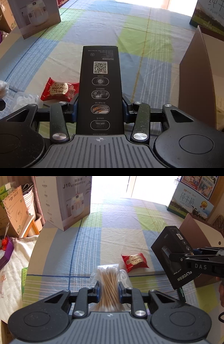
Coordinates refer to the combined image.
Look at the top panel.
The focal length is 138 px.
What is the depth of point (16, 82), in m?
0.280
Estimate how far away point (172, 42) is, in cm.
35.1
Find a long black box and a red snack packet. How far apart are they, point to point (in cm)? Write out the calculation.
Long black box: at (101, 83), depth ≈ 13.0 cm
Red snack packet: at (60, 89), depth ≈ 23.9 cm
Difference in the image plane ≈ 7.8 cm
Depth difference = 23.9 - 13.0 = 10.9 cm
Straight-line distance = √(difference in the image plane² + depth difference²) = √(7.8² + 10.9²) = 13.4 cm
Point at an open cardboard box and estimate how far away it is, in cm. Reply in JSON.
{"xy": [197, 76], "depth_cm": 18.0}
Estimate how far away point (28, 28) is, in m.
0.362
